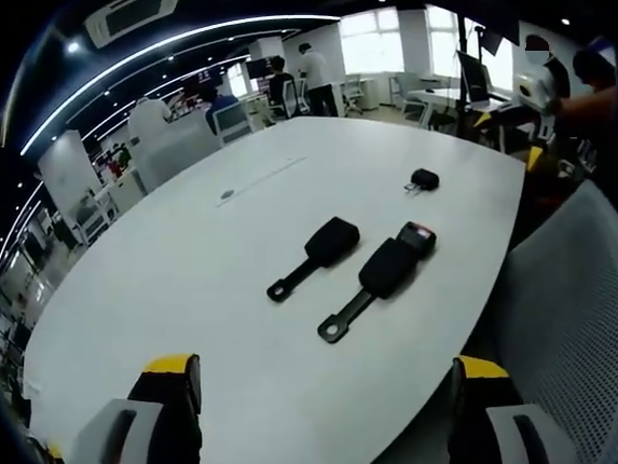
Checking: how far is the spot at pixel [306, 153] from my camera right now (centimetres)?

66.5 cm.

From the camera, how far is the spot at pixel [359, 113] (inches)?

150.5 in.

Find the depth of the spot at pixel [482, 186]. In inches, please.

15.5 in.

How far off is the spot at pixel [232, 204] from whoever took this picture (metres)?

0.527 m.

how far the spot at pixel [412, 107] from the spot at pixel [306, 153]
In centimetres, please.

230.3 cm.

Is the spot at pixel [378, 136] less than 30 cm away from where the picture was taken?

Nope.

